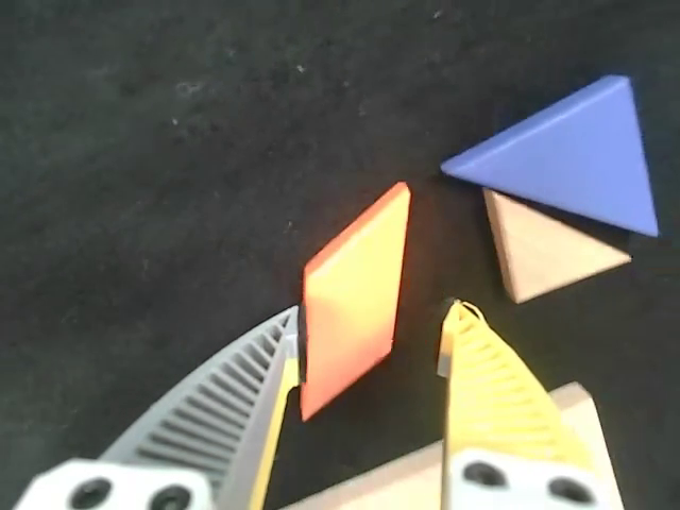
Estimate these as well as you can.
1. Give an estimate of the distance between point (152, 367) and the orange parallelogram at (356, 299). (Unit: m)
I'd say 0.061m.
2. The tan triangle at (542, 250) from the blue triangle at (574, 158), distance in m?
Somewhere around 0.025m.
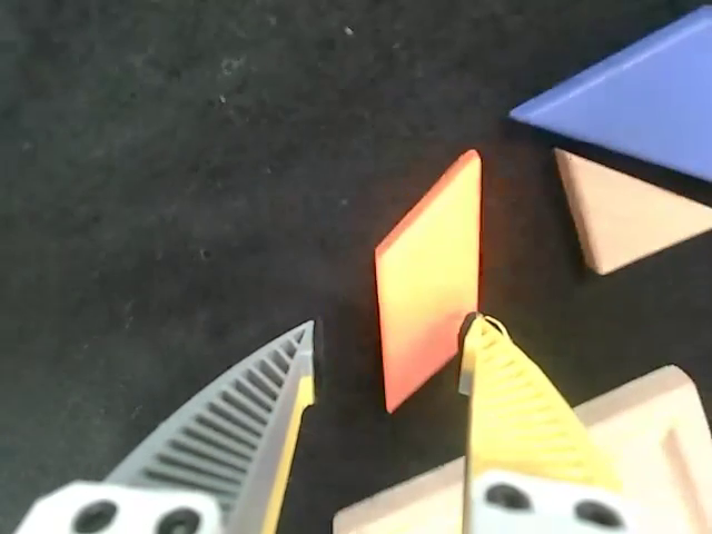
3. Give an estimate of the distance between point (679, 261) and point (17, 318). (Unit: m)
I'd say 0.177m.
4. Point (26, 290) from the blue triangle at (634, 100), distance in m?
Somewhere around 0.153m.
